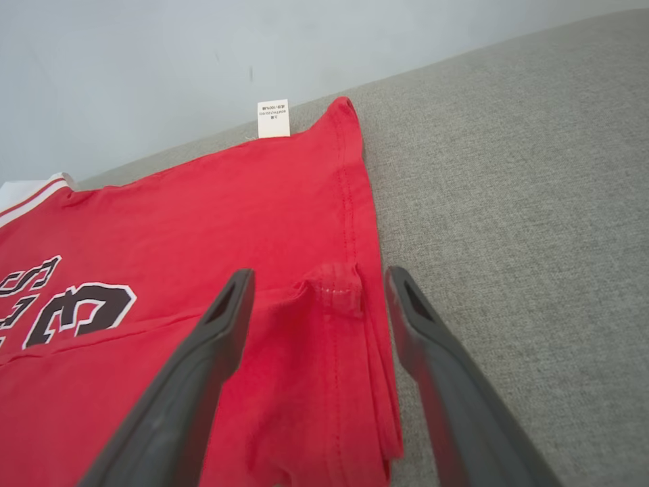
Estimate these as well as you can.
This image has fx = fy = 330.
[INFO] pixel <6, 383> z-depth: 169 millimetres
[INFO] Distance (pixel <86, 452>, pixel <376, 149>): 216 millimetres
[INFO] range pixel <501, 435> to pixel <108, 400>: 161 millimetres
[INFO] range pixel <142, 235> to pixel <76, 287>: 51 millimetres
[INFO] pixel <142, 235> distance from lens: 227 millimetres
